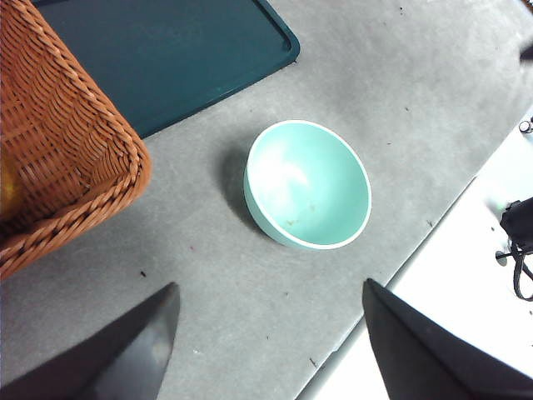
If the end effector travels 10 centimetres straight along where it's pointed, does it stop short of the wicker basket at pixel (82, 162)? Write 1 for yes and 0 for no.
1
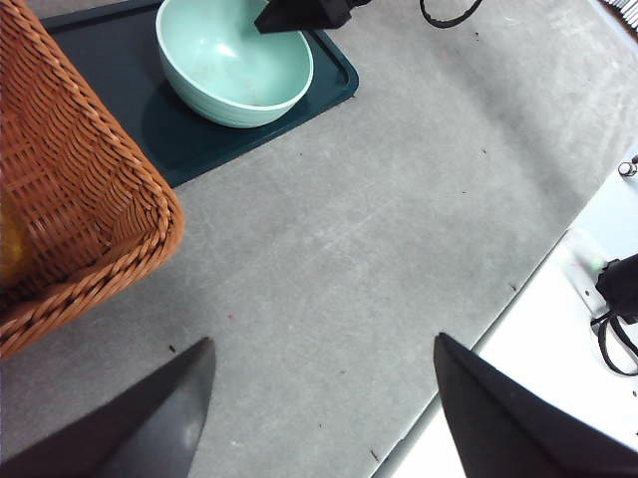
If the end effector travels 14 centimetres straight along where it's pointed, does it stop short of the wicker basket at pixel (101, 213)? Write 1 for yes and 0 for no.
1
